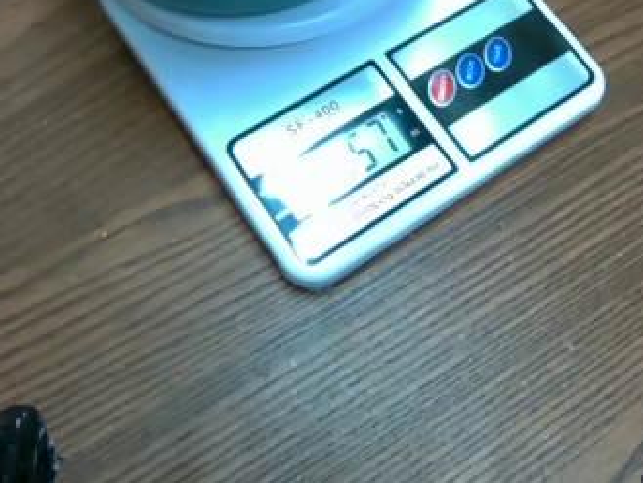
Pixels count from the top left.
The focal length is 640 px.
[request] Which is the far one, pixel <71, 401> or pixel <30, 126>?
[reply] pixel <30, 126>
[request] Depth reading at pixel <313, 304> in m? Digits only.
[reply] 0.232
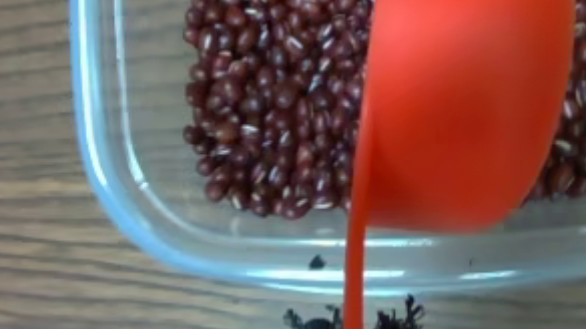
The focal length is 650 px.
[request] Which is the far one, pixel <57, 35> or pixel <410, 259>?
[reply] pixel <57, 35>
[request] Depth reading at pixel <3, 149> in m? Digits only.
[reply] 0.264
